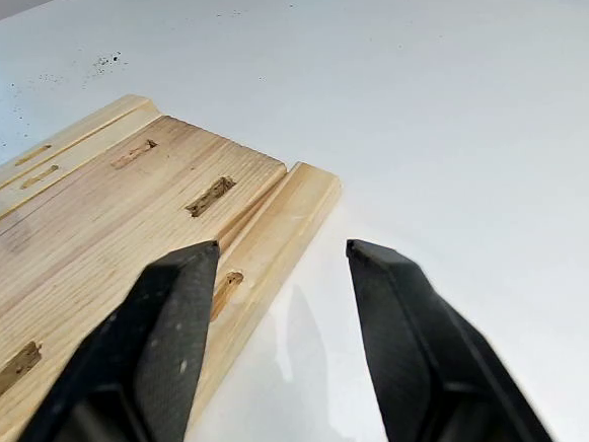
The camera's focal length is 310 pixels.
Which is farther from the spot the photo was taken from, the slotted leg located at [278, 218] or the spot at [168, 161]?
The spot at [168, 161]

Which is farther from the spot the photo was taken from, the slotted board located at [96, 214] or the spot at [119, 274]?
The slotted board located at [96, 214]

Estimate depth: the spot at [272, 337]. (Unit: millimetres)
159 mm

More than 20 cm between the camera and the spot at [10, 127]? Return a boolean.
True

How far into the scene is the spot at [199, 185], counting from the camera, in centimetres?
19.8 cm

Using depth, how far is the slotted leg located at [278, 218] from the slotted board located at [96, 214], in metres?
0.113 m

